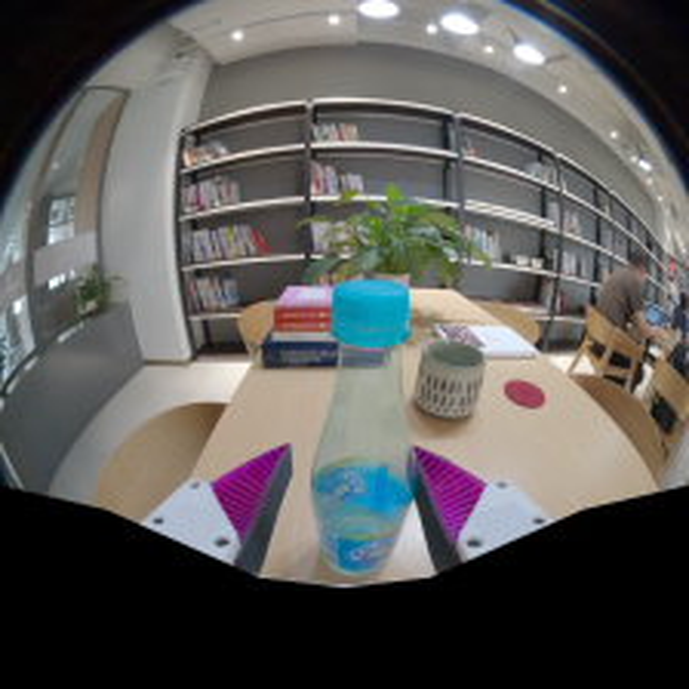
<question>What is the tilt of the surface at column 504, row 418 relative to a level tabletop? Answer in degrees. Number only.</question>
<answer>0</answer>
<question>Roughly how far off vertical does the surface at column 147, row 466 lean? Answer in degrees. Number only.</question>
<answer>30</answer>
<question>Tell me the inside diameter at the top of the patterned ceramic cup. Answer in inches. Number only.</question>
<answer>3</answer>
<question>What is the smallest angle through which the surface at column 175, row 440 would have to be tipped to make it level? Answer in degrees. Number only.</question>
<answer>61</answer>
